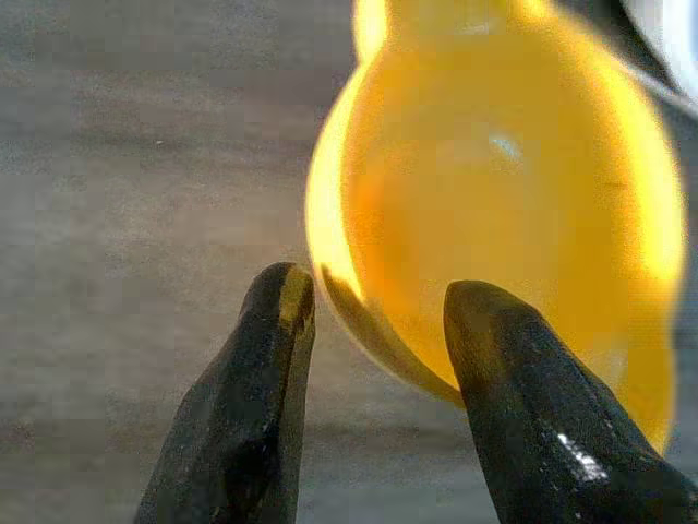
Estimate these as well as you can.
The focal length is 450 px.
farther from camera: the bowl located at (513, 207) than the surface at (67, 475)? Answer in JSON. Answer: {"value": true}
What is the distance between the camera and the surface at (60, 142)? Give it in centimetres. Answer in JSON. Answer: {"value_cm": 13.9}
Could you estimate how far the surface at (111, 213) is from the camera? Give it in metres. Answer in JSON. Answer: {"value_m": 0.134}
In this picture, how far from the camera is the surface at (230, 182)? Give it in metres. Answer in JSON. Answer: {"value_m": 0.152}
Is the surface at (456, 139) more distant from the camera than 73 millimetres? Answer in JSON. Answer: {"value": true}
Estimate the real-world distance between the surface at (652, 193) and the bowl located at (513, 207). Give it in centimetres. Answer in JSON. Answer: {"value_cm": 4.3}
